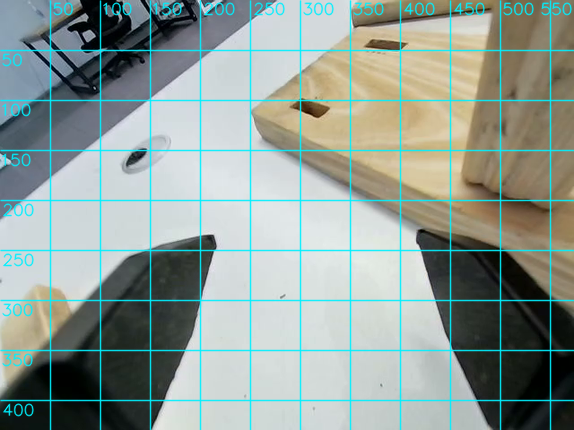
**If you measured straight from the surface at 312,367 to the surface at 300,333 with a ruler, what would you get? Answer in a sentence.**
The vector from the surface at 312,367 to the surface at 300,333 has a length of 0.017 m.

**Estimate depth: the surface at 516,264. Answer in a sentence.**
The surface at 516,264 appears at a camera distance of 0.063 m.

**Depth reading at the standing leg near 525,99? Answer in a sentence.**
Along the camera's viewing axis, the standing leg near 525,99 is 0.084 m out.

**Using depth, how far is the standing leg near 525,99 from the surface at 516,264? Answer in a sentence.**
The vector from the standing leg near 525,99 to the surface at 516,264 has a length of 0.057 m.

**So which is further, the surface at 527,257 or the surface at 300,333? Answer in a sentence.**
Depth comparison of the surface at 527,257 and the surface at 300,333: the farther is the surface at 300,333.

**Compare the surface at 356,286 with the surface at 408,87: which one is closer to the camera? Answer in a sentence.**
For the surface at 356,286 versus the surface at 408,87, closer to the camera is the surface at 356,286.

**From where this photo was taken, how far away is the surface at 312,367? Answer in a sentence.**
The surface at 312,367 has a depth from the camera of 0.126 m.

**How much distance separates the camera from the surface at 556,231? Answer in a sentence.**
The distance from the camera to the surface at 556,231 comes out to 0.104 m.

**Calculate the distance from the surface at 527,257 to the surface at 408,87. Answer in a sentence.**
A straight line from the surface at 527,257 to the surface at 408,87 would be 0.129 m long.

